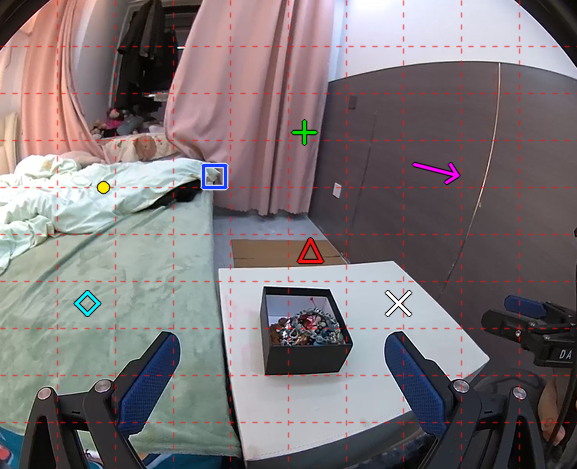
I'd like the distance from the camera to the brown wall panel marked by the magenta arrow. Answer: Approximately 0.735 m.
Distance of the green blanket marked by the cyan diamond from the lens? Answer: Approximately 0.309 m.
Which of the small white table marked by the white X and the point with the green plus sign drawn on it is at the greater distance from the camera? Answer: The point with the green plus sign drawn on it.
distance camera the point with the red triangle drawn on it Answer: Approximately 1.597 m.
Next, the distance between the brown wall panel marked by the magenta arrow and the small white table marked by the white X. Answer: Approximately 0.614 m.
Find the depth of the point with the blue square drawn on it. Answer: Approximately 1.004 m.
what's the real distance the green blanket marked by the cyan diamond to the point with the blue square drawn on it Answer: Approximately 0.785 m.
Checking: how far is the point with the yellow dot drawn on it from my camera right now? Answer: Approximately 0.785 m.
